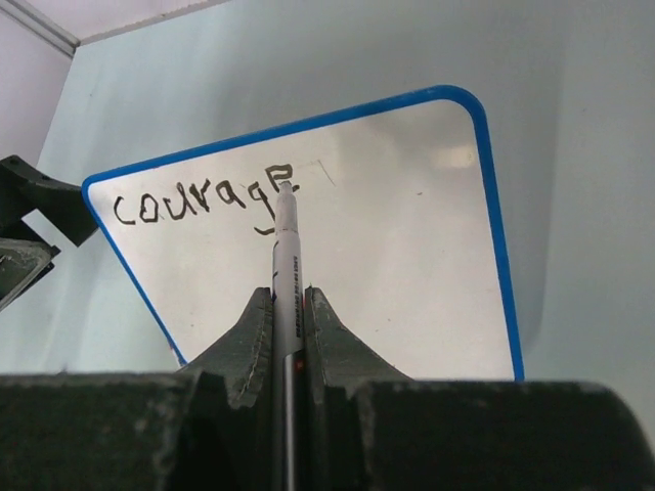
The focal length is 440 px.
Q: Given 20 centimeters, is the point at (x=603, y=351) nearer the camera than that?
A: No.
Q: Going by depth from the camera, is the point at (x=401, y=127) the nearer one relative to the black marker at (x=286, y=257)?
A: No.
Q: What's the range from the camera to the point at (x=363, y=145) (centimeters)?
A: 23.8 centimeters.
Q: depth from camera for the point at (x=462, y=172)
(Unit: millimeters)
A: 229 millimeters.
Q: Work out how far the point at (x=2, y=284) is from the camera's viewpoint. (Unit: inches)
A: 11.5 inches.
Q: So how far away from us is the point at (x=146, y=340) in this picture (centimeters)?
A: 48.7 centimeters.
